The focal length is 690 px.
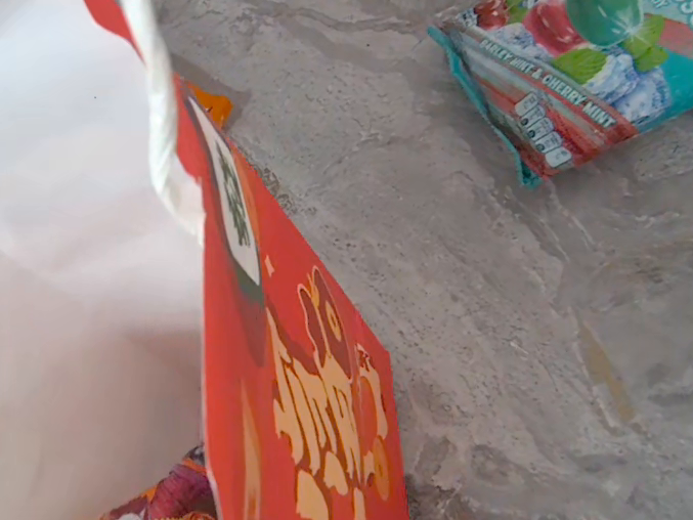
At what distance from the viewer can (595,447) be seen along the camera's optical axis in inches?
12.73

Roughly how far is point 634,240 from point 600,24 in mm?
105

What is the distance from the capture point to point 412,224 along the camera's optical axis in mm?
404

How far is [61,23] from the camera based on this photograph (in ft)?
0.442

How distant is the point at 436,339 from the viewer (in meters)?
0.368

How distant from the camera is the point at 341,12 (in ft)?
1.635

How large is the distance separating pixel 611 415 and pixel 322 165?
8.42 inches

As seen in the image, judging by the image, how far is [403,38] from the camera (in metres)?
0.467

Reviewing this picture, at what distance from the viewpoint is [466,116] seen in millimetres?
425

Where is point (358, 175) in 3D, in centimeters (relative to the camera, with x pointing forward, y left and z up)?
(43.0, -0.3, 4.8)

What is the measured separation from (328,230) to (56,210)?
0.750 ft

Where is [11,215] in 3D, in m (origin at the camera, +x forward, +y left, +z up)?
(0.204, 0.107, 0.013)

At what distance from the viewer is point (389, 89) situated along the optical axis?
45.2 centimetres

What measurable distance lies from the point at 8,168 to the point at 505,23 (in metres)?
0.309

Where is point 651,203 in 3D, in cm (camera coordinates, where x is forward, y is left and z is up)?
(36.7, -14.4, 2.6)

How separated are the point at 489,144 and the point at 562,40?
61 millimetres

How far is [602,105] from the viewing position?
364 mm
